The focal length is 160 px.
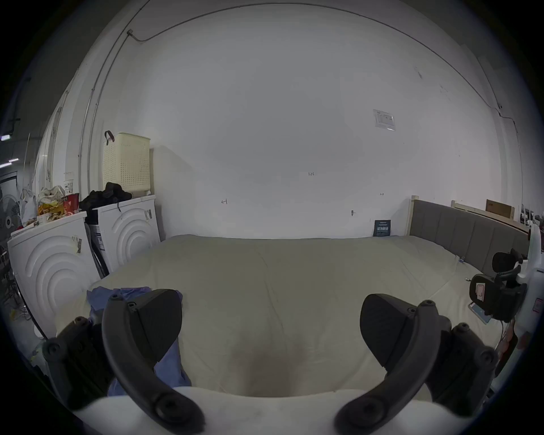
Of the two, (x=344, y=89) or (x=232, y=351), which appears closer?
(x=232, y=351)

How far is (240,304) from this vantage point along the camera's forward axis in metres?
0.48

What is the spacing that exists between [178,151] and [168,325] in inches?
55.45

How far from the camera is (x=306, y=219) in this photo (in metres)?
1.17

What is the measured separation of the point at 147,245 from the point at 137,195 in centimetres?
39.7

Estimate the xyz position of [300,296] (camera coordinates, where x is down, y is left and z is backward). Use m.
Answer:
(0.276, -0.099, -0.521)

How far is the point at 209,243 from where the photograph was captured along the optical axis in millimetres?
1022

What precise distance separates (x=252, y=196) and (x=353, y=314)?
96.7 cm

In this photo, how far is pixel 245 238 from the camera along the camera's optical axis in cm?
122.2

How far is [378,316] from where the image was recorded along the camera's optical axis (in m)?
0.06

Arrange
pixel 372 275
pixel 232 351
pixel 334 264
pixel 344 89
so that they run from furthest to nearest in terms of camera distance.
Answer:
pixel 344 89
pixel 334 264
pixel 372 275
pixel 232 351

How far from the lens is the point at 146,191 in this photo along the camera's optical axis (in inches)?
42.22

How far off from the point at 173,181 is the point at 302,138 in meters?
1.09

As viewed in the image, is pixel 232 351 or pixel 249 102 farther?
pixel 249 102

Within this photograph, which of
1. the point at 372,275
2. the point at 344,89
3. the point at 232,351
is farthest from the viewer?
the point at 344,89

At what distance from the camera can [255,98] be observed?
3.260 ft

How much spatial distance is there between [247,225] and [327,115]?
40.85 inches

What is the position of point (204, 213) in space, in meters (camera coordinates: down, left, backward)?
(-0.040, 0.542, -1.204)

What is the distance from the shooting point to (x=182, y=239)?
1071mm

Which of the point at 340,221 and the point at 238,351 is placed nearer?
the point at 238,351

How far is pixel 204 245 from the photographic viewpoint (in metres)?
1.00

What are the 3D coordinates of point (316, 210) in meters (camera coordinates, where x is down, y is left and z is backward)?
(-0.058, -0.327, -1.151)

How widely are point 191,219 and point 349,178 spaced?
128.5 cm
